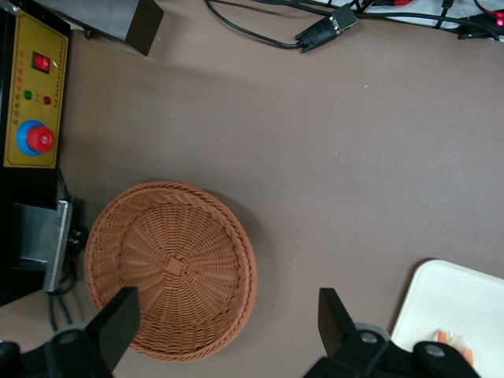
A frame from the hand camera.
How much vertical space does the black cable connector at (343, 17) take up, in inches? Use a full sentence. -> The black cable connector at (343, 17) stands 1 inch high.
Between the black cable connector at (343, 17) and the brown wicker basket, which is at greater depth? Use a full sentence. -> When the black cable connector at (343, 17) and the brown wicker basket are compared by camera distance, the farther is the brown wicker basket.
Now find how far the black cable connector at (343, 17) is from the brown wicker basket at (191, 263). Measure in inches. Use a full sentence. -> The actual distance between the brown wicker basket at (191, 263) and the black cable connector at (343, 17) is close to 18 inches.
